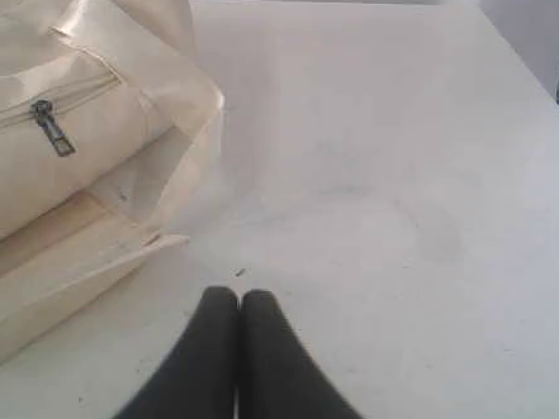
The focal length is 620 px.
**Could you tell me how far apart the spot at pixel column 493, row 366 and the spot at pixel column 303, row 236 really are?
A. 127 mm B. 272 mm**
A.

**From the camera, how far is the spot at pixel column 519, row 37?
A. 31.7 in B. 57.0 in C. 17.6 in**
A.

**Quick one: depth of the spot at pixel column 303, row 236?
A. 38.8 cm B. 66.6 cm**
A.

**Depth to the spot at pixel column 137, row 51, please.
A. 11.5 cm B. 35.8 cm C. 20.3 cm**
B.

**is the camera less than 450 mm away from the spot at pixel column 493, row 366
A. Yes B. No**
A.

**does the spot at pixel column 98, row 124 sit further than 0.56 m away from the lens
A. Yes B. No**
B.

